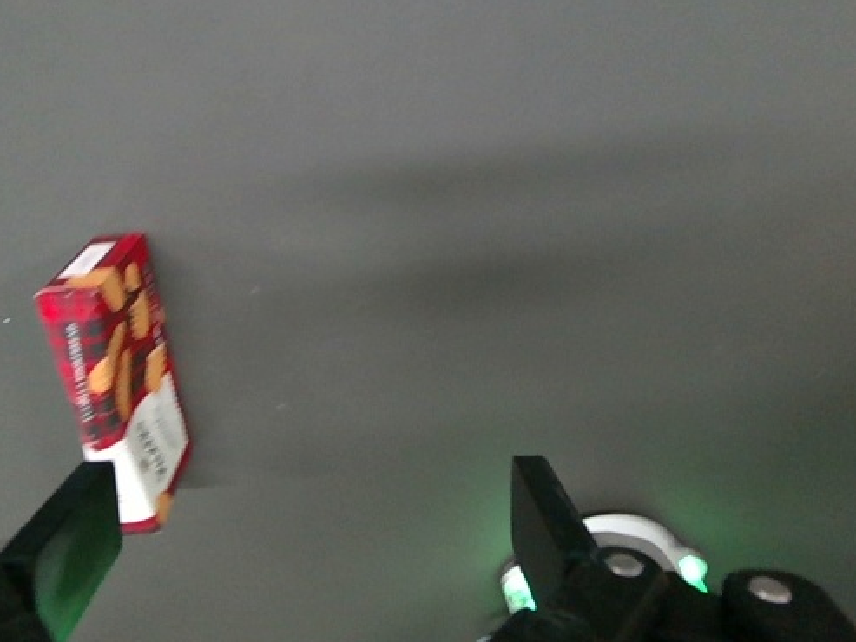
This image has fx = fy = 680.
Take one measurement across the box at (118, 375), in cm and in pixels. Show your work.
Real size ≈ 22.3 cm
Edges: (84, 249), (159, 524)
Size in pixels = √((159 − 84)² + (524 − 249)²) = 285 px
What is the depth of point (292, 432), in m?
0.600
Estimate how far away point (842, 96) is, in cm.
48.5
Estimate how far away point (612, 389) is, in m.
0.582
